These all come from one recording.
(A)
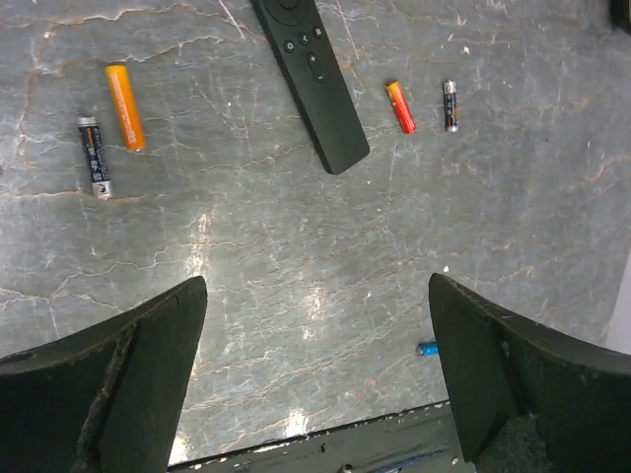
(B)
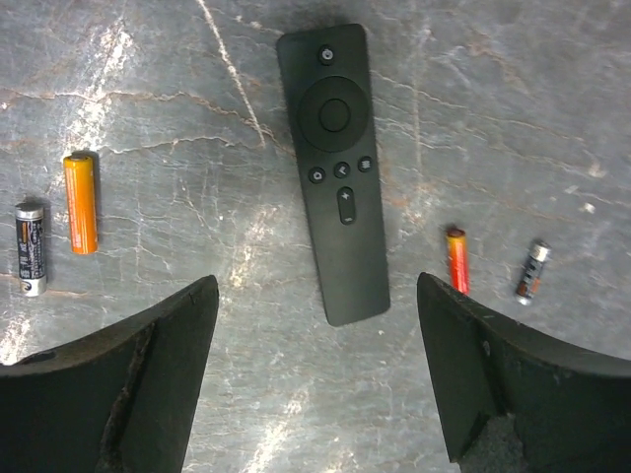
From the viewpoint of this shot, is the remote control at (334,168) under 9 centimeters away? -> No.
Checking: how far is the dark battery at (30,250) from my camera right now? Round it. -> 17 centimeters from the camera.
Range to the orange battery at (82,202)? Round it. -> About 16 centimeters.
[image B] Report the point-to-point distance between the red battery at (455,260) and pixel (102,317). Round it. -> I get 20 centimeters.
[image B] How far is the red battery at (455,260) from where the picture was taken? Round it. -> I'd say 23 centimeters.
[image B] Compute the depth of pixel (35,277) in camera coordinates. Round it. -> 17 centimeters or so.
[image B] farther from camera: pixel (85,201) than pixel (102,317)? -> No.
